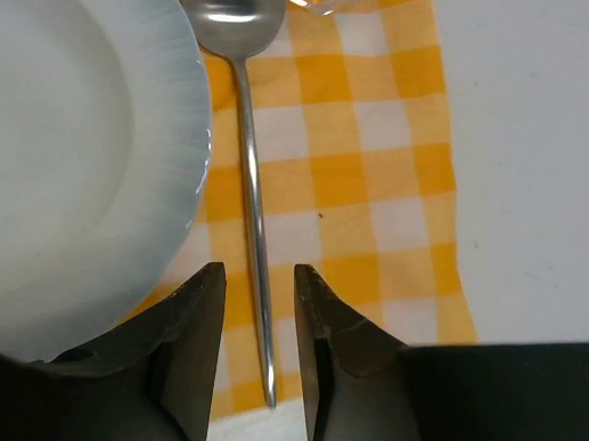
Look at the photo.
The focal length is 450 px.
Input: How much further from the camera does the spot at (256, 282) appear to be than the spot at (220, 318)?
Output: The spot at (256, 282) is 2.5 inches farther back.
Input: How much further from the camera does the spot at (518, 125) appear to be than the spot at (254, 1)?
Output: The spot at (518, 125) is 3.2 inches farther back.
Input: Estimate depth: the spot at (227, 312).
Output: 7.7 inches, roughly.
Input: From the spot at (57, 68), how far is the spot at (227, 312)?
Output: The distance is about 4.7 inches.
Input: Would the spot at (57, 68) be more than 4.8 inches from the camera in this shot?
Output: yes
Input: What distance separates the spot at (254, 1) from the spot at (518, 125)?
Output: approx 7.1 inches
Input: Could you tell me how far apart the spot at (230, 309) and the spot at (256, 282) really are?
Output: I'd say 0.7 inches.
